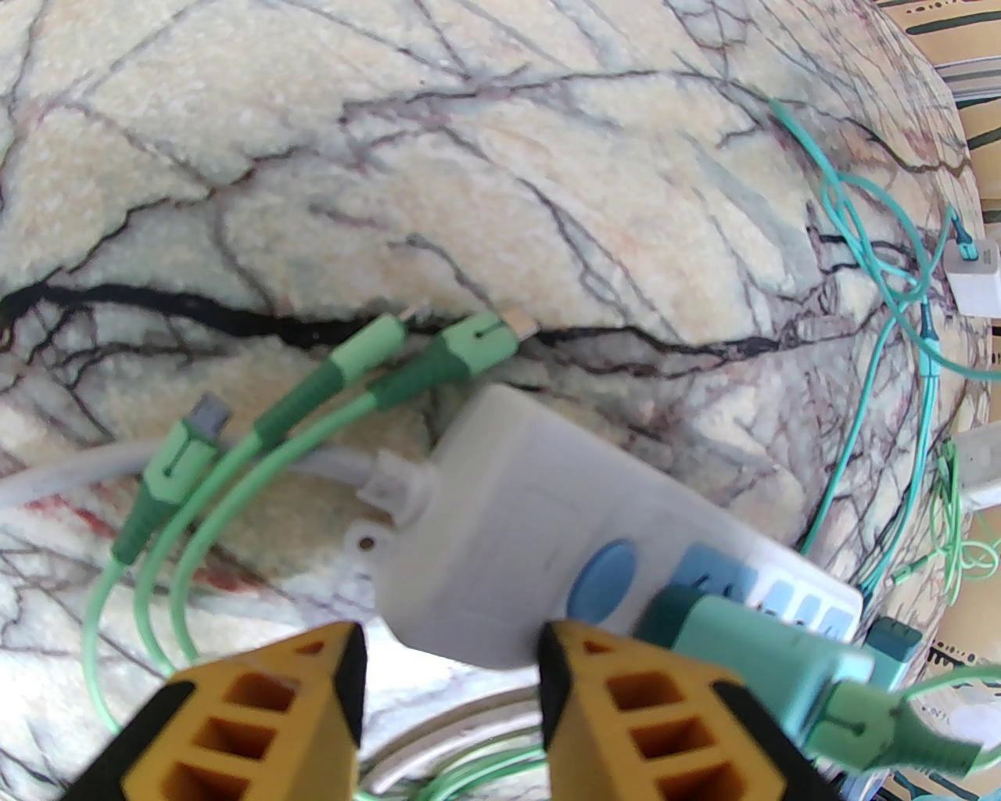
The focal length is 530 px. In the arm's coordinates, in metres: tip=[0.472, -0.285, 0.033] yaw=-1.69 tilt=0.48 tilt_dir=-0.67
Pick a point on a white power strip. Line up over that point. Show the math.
White power strip: at (532, 524)
Where the gripper would land: (428, 626)
Gap right in the picture ≈ 0.016 m
Gap up in the picture ≈ 0.022 m
Picture right, in the arm's axes = (cos(yaw), sin(yaw)) = (cos(-1.69), sin(-1.69)) = (-0.119, -0.993)
Picture up, in the arm's axes = (-sin(yaw), cos(yaw)) = (0.993, -0.119)
Move = gap right × picture right + gap up × picture up = 0.016 × (-0.119, -0.993) + 0.022 × (0.993, -0.119) = (0.020, -0.019) m
Goal = tip + move = (0.472, -0.285) + (0.020, -0.019) = (0.492, -0.304) m
Distance to move = √(0.020² + (-0.019)²) = 0.028 m
Lined up before moving (within 0.02 m)? 0.028 ≥ 0.02, so no
